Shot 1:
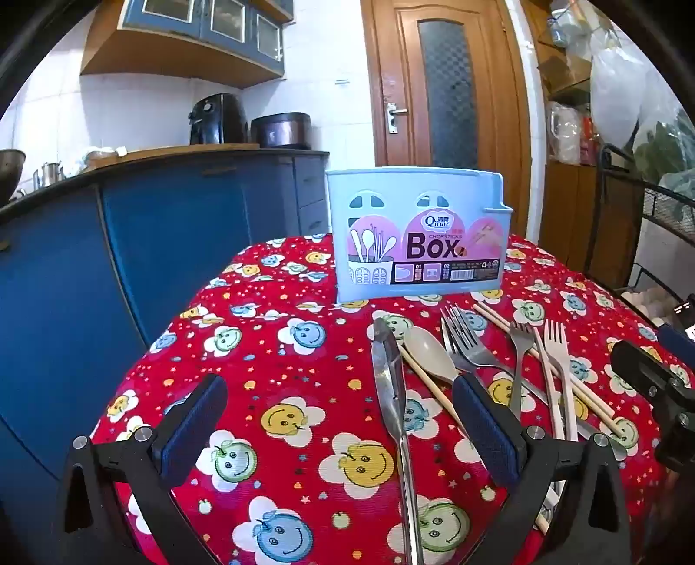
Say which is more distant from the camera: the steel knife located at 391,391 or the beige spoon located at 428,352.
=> the beige spoon
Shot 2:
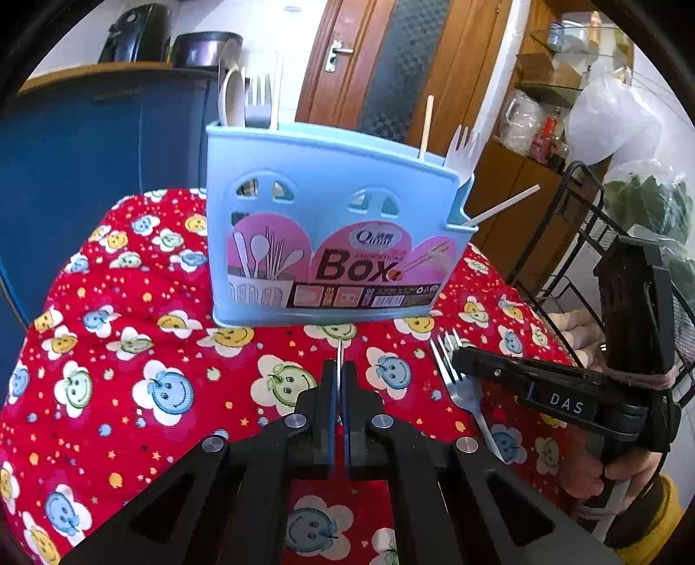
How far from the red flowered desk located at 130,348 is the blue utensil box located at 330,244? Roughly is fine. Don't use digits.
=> fifteen centimetres
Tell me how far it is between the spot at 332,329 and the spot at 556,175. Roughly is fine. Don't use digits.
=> ninety-four centimetres
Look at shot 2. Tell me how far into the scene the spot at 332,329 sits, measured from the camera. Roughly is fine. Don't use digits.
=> nineteen centimetres
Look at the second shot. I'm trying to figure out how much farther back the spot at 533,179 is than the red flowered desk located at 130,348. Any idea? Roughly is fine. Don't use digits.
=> fifty-eight centimetres
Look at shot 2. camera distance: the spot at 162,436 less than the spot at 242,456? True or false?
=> false
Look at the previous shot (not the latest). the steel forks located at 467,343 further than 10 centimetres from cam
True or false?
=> true
